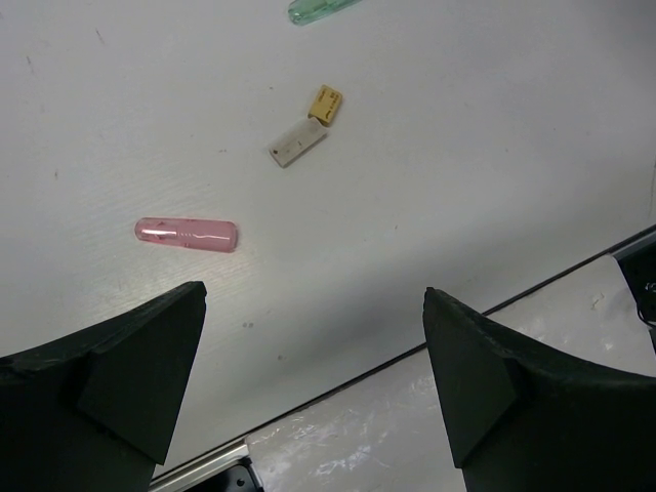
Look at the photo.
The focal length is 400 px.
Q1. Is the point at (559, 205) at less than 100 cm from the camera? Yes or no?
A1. yes

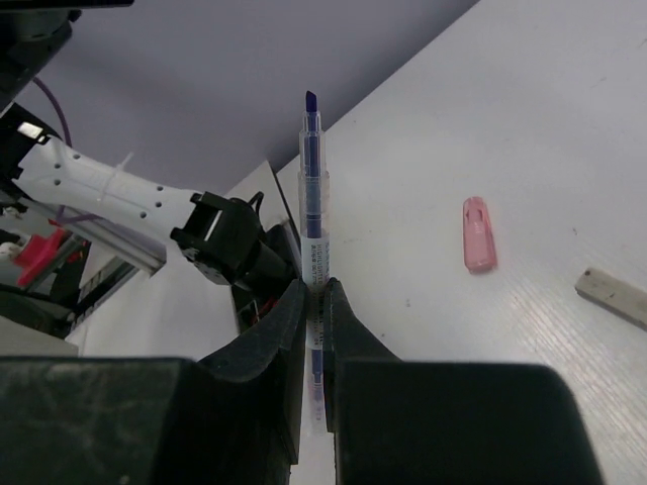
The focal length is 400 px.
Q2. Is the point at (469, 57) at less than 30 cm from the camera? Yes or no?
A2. no

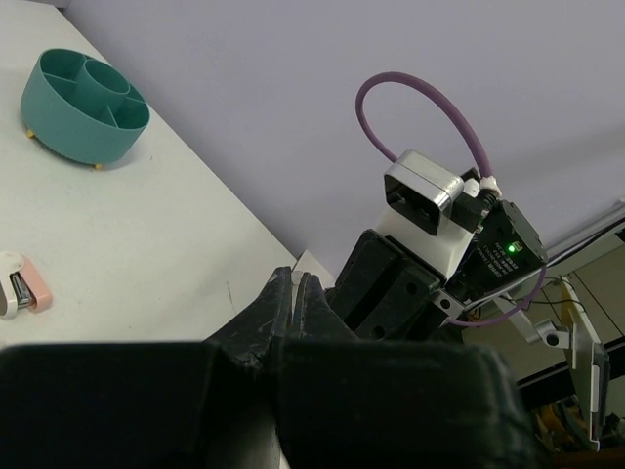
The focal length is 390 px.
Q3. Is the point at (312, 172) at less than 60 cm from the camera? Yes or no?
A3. no

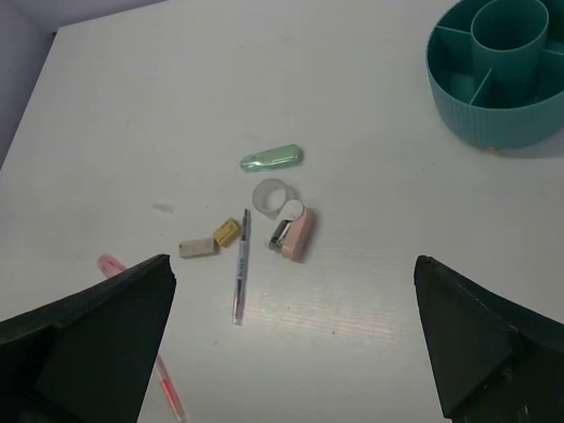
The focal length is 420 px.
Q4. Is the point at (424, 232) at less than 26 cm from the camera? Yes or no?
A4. no

